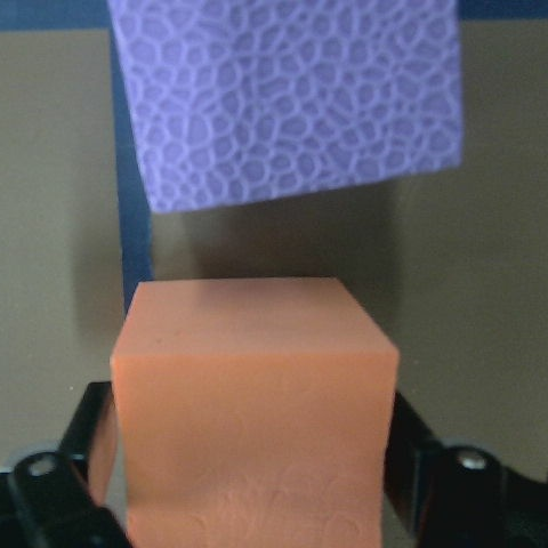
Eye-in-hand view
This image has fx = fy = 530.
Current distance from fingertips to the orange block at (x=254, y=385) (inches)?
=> 1.9 in from the fingertips.
